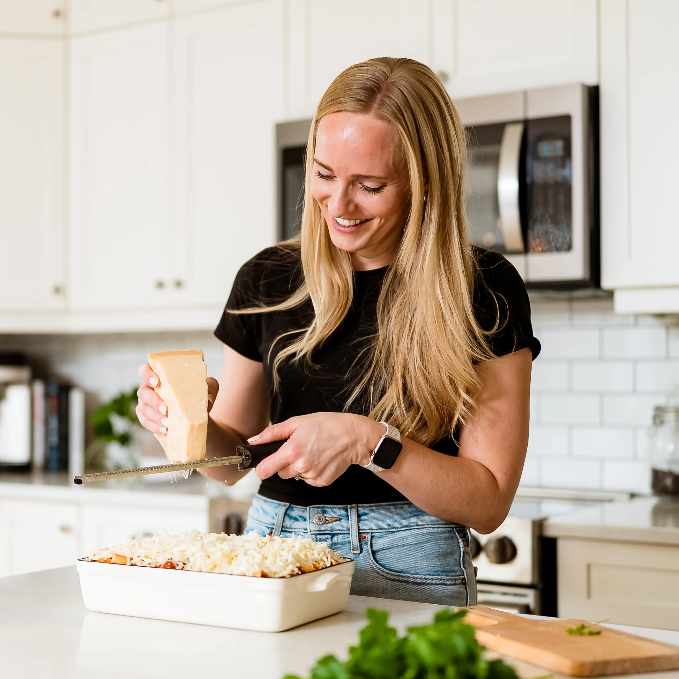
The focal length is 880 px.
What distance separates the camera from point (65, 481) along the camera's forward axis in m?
2.87

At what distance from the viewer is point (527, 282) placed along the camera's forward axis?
217 cm

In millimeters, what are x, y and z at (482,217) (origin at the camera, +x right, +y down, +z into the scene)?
(360, -309, 2207)

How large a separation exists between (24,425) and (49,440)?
0.10m

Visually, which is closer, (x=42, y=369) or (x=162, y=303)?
(x=162, y=303)

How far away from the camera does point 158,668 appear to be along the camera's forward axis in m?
0.83

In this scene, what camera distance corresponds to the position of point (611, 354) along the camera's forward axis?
2.46 m

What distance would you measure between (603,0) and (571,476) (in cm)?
128

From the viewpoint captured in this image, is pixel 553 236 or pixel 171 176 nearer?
pixel 553 236

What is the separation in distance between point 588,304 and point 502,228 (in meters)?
0.48

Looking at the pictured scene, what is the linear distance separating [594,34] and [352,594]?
5.14ft

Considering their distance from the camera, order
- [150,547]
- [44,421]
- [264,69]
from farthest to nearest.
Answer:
1. [44,421]
2. [264,69]
3. [150,547]

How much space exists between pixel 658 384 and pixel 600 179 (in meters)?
0.62

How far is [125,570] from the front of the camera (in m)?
0.99

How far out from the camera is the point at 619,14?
6.93 ft

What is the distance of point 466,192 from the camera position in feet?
7.25

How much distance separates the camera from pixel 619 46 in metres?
2.12

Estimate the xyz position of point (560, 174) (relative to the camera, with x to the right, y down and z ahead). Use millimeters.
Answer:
(537, -400, 2123)

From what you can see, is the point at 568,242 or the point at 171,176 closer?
the point at 568,242

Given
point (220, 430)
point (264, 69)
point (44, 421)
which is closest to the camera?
point (220, 430)

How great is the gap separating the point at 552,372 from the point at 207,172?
1.20 m

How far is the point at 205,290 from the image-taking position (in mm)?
2711

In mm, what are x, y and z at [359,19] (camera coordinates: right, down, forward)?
(54, -884, 2420)
